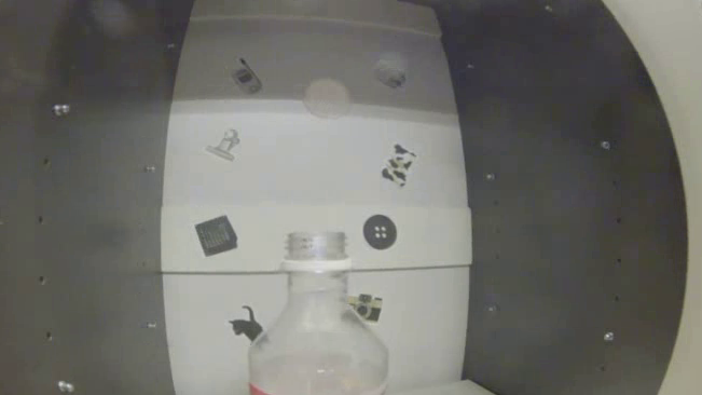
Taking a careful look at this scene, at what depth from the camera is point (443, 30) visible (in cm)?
46.6

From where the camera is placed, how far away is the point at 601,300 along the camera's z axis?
213 millimetres

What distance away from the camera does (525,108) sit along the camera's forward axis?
12.51 inches

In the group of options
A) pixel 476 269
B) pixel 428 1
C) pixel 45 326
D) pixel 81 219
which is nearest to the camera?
pixel 45 326

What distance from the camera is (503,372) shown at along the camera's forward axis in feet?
1.017

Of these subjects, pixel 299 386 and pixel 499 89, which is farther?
pixel 499 89

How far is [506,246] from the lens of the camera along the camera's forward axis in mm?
348

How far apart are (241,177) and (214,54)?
20.2cm

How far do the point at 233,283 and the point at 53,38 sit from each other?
30.8 cm

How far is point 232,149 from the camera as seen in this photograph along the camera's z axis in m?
0.371

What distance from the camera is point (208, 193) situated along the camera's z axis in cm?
35.3

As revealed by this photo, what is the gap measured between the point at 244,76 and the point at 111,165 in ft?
0.795

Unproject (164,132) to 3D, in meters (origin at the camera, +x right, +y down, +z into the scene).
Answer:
(-0.207, -0.090, 0.344)

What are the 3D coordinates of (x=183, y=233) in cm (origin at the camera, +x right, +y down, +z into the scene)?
(-17.8, 4.1, 33.6)

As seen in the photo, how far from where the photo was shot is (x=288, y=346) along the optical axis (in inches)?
4.82

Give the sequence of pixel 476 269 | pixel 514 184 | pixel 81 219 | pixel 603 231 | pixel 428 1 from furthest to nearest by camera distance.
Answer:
pixel 428 1 > pixel 476 269 > pixel 514 184 > pixel 603 231 > pixel 81 219

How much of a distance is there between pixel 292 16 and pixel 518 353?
559 mm

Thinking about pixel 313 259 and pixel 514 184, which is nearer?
pixel 313 259

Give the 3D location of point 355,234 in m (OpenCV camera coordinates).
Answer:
(0.005, 0.046, 0.379)

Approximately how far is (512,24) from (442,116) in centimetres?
17.7

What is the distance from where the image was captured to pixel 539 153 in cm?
30.2

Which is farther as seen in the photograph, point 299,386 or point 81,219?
point 81,219

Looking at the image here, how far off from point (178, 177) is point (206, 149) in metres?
0.048
